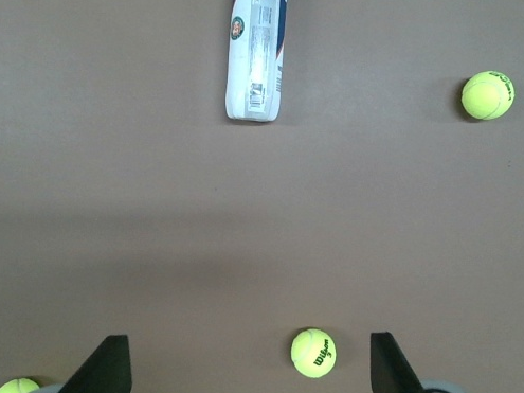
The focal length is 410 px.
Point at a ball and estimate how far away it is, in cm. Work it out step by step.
Position in the image: (313, 352)
Edge pixels: (313, 328), (313, 377)
Size in the image = 377 - 328 = 49 px
Physical size ~ 6.8 cm
Depth = focal length * physical size / size in the image = 410 * 6.8 / 49 = 56.9 cm
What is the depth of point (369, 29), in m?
0.598
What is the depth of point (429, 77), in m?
0.606
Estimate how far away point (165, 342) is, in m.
0.653
